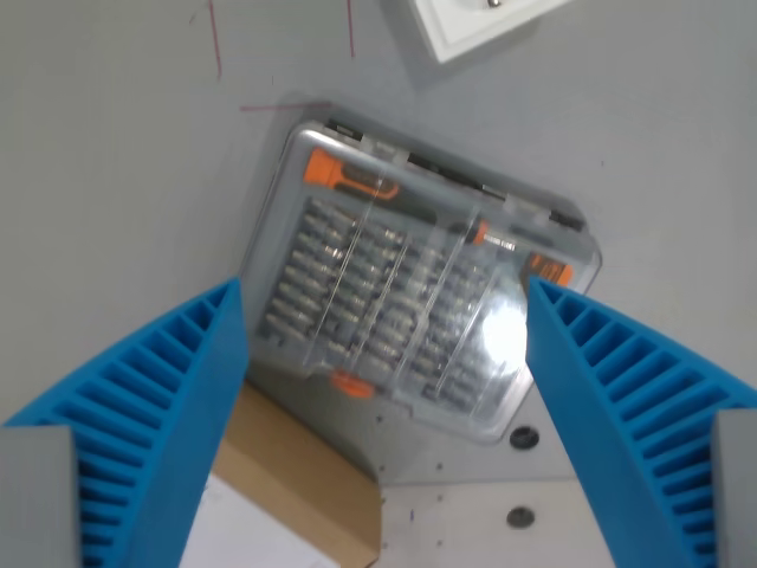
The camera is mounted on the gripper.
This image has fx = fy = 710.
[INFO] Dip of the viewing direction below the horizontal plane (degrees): 67 deg
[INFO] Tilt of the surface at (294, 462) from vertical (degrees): 1 deg
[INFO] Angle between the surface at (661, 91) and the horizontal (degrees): 0 deg
